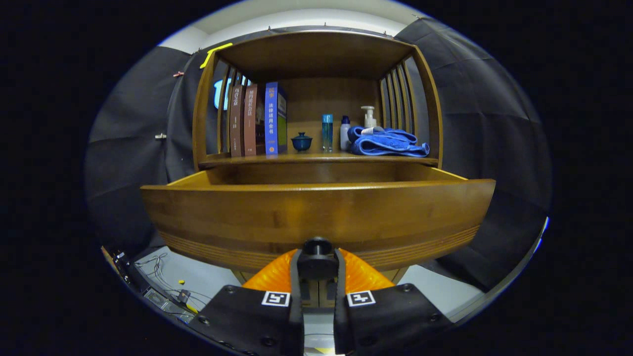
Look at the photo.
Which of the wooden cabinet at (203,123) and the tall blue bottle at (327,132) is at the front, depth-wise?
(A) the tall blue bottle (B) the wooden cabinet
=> (B)
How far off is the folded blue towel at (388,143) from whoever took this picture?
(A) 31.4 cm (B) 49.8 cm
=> (A)
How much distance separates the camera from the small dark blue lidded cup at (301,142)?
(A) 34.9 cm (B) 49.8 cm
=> (B)
